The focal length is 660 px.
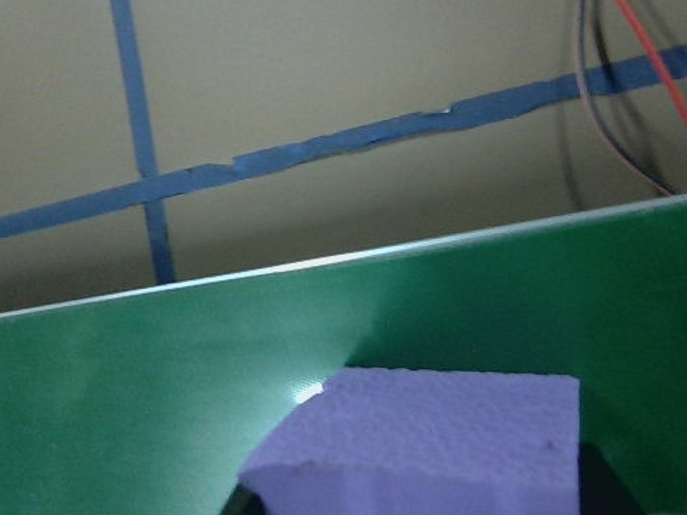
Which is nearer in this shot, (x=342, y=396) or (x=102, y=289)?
(x=342, y=396)

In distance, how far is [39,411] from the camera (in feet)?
0.74

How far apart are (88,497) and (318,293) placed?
10.9 centimetres

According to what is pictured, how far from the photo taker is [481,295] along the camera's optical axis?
16.3cm

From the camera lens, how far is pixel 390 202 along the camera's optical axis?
24.4 cm

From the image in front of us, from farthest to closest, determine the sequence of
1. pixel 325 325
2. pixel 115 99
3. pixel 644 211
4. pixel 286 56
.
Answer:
pixel 115 99 > pixel 286 56 > pixel 325 325 > pixel 644 211

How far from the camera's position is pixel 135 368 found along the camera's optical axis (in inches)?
8.22

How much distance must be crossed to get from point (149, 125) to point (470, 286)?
0.17m

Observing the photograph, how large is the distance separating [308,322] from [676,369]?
93mm

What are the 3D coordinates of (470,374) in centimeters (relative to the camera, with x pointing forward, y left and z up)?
(16.6, -3.2, -2.9)

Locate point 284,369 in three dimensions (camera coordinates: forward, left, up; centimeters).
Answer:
(18.8, 1.7, -3.2)

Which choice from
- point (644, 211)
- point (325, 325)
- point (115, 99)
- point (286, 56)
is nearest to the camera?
point (644, 211)

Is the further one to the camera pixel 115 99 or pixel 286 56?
pixel 115 99

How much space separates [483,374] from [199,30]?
185 mm

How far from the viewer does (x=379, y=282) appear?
0.17 m

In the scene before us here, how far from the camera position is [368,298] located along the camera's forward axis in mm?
176

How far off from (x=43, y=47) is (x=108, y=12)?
38mm

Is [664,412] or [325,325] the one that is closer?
[664,412]

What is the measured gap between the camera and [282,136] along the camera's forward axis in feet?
0.85

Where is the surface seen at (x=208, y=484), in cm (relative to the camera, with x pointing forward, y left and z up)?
(20.2, 4.0, -6.8)

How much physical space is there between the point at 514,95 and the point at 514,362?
0.10 metres

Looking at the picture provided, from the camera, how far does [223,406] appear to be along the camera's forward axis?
198 millimetres

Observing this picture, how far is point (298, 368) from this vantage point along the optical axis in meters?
0.19
